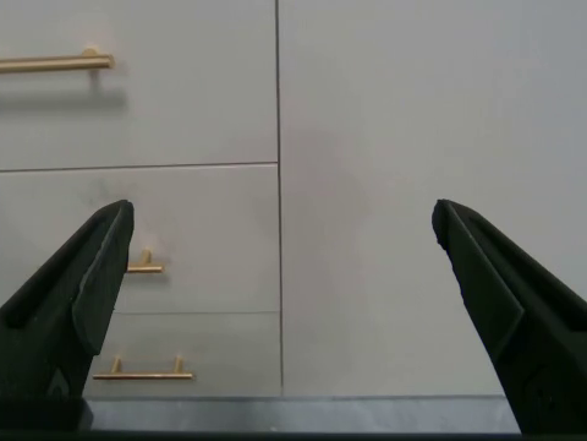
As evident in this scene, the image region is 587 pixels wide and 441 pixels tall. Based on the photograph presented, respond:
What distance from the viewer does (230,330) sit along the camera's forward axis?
58.7 centimetres

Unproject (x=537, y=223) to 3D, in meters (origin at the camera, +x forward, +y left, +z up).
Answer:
(0.475, -0.274, -0.003)

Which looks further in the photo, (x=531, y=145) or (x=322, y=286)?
(x=322, y=286)

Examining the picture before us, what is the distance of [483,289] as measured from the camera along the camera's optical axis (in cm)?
10.3

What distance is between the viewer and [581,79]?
1.188 ft

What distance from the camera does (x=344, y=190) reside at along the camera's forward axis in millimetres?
425

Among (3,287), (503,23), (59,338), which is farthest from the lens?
(3,287)

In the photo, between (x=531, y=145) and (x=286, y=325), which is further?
(x=286, y=325)

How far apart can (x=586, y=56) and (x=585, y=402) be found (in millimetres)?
374

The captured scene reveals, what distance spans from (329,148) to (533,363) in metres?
0.320

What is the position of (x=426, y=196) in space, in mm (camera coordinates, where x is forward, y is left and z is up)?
(438, -140, 26)

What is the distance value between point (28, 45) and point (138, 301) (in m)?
0.343

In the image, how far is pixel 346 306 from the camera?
0.559 meters

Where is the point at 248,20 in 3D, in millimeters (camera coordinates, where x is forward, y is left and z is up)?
(307, 35, 156)

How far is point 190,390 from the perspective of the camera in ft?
2.362

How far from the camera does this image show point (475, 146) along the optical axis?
40.0cm

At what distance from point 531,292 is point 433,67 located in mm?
298

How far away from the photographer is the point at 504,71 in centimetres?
35.2

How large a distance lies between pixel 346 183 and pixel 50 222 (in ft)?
1.102

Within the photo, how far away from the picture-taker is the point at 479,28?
0.325 metres

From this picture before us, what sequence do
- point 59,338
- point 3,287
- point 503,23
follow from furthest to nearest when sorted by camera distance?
point 3,287 > point 503,23 > point 59,338

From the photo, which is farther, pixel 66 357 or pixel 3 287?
pixel 3 287
